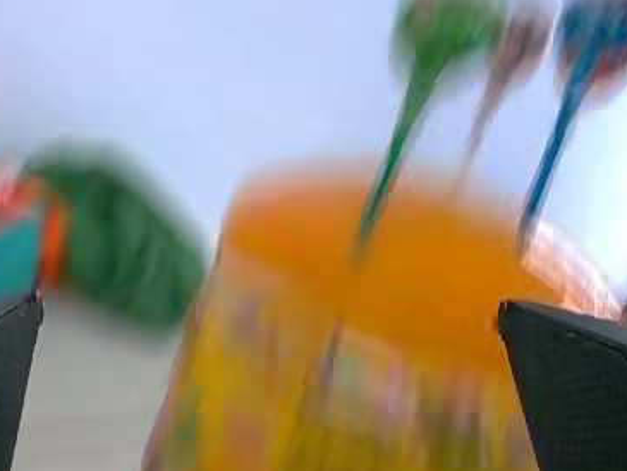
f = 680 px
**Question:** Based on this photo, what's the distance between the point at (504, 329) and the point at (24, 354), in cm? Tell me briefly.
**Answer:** That's roughly 7.4 centimetres.

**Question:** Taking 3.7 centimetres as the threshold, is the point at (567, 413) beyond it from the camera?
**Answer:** yes

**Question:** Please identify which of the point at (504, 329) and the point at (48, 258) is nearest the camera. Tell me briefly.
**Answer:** The closer one is the point at (504, 329).

